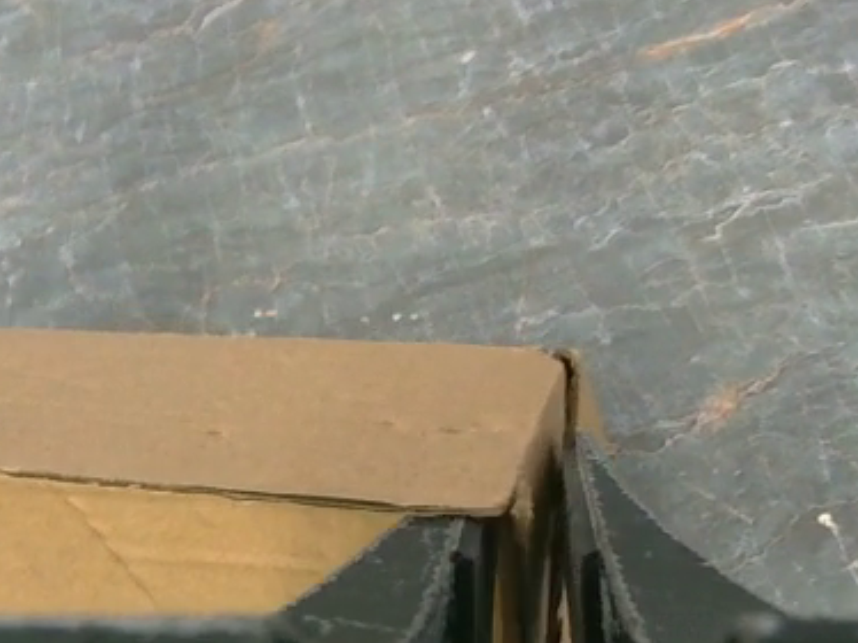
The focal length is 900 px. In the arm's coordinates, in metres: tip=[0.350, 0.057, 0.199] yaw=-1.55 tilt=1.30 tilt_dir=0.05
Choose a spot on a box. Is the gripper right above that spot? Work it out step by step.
Box: at (5, 471)
Spot straight below the gripper: (526, 455)
Gap right in the picture ~ -0.088 m
Gap up in the picture ~ -0.001 m
Picture right, in the arm's axes = (cos(yaw), sin(yaw)) = (cos(-1.55), sin(-1.55)) = (0.021, -1.000)
Picture up, in the arm's axes = (-sin(yaw), cos(yaw)) = (1.000, 0.021)
Move = gap right * picture right + gap up * picture up = -0.088 * (0.021, -1.000) + (-0.001) * (1.000, 0.021) = (-0.003, 0.088) m
Goal = tip + move = (0.350, 0.057) + (-0.003, 0.088) = (0.347, 0.145) m
Distance to move = sqrt((-0.003)**2 + 0.088**2) = 0.088 m
Lined up (within 0.02 m)? 0.088 >= 0.02, so no
